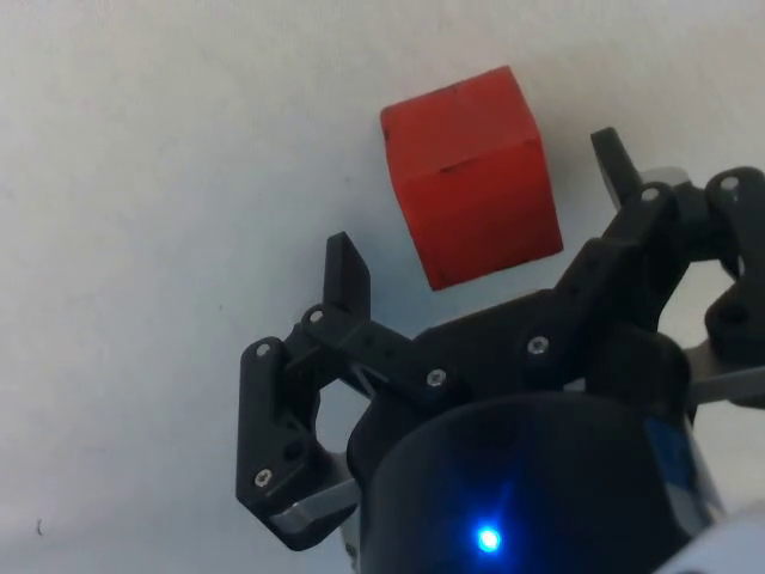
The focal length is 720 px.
**Question:** What does the cube measure across? No need to be exact.
**Answer:** Roughly 5 centimetres.

**Question:** What size is the cube along its longest edge? No need to be exact.
**Answer:** Roughly 7 centimetres.

